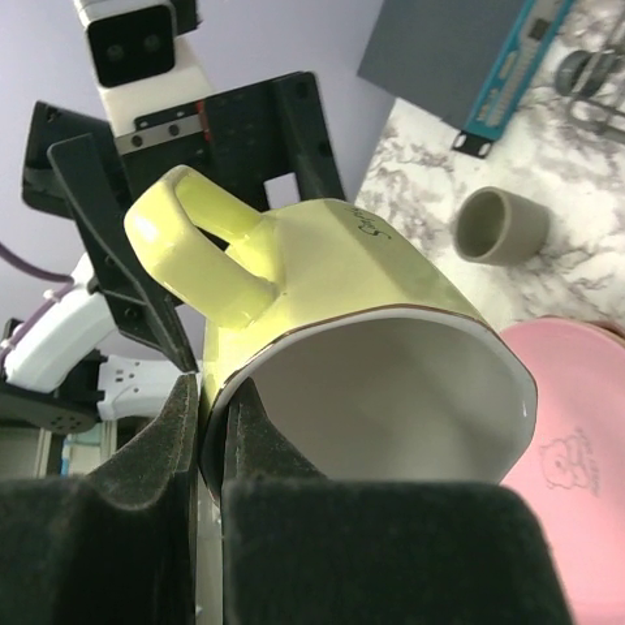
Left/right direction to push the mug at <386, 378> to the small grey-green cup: right.
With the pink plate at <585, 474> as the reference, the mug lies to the left in the picture.
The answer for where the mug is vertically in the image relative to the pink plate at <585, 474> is up.
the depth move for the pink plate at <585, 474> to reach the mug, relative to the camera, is closer
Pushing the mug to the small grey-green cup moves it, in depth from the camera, farther
